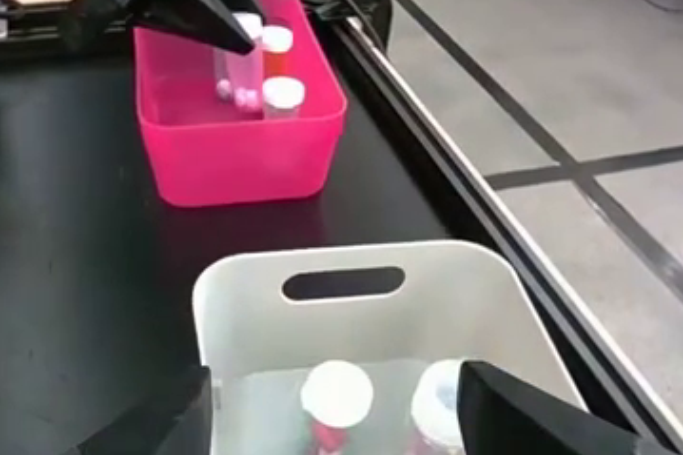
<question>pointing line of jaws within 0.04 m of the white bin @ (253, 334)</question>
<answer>No.</answer>
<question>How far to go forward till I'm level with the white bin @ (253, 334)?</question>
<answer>17.5 cm.</answer>
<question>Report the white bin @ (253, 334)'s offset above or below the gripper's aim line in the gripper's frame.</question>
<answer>Down by 6.8 cm.</answer>
